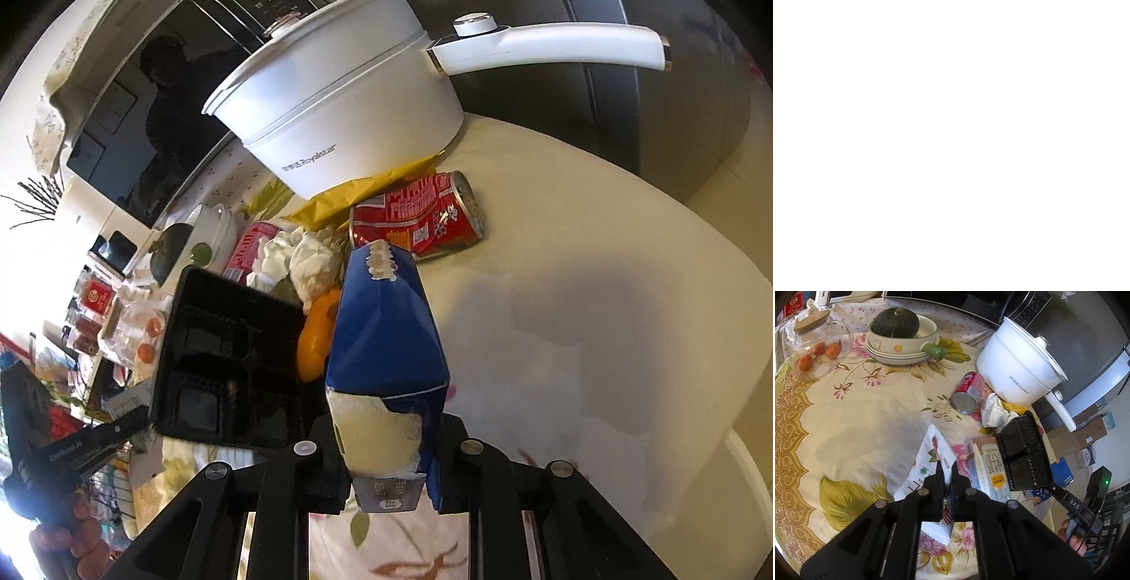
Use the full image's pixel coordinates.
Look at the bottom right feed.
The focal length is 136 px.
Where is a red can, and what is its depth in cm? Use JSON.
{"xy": [968, 392], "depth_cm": 22.1}
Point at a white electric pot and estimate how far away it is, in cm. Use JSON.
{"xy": [1019, 364], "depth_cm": 23.3}
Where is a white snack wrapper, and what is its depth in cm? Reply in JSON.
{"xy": [930, 466], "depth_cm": 12.5}
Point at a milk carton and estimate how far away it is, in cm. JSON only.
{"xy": [988, 469], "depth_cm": 18.5}
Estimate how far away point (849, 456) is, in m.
0.155
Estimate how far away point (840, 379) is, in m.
0.189
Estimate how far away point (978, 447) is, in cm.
19.8
